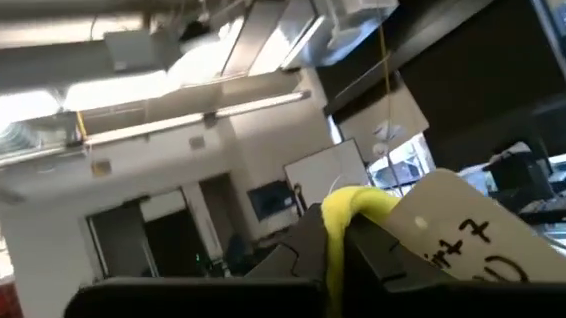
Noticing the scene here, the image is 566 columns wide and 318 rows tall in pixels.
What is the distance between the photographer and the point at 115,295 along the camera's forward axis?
0.115ft

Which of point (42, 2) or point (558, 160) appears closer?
point (42, 2)

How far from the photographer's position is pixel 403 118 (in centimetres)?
369.8

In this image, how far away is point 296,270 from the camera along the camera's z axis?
0.062 metres

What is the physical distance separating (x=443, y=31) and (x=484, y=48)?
0.410 m

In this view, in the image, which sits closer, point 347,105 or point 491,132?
point 491,132

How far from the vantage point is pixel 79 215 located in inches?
134.24

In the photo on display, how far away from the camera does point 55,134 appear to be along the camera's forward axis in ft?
10.073

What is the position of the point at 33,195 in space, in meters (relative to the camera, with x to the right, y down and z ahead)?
(-2.509, 0.369, 3.310)

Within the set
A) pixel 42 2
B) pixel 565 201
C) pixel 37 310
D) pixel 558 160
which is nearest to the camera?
pixel 565 201

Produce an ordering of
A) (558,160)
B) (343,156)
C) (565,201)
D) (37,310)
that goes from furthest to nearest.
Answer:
1. (343,156)
2. (37,310)
3. (558,160)
4. (565,201)

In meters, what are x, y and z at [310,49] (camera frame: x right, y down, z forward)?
(0.286, -1.125, 3.333)

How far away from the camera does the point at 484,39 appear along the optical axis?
2.832 meters

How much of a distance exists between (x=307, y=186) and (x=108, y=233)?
2.288 m

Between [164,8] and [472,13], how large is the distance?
2.571 meters

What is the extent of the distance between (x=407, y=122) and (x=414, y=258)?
388.5 cm

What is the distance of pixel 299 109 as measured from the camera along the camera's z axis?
4300mm

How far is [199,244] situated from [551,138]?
3.504m

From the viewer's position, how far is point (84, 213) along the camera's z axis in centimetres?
341.9

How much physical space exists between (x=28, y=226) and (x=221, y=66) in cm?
250.8

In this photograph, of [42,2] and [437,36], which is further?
[437,36]

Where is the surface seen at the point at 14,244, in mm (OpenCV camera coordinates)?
(-2645, 845, 3241)

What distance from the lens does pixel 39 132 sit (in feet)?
9.884
